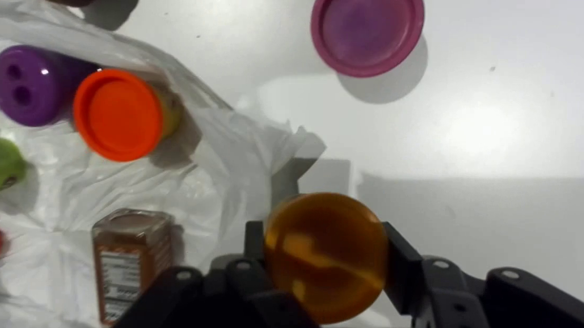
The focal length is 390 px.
What's the grasp width for the red-orange lid at (121,116)?
Answer: Approximately 2.1 inches.
How long would a straight line from the red-orange lid at (121,116) to the purple lid at (28,87) be?
Answer: About 2.1 inches apart.
How far off is the brown jar from whoever took this picture?
Answer: 9.9 inches.
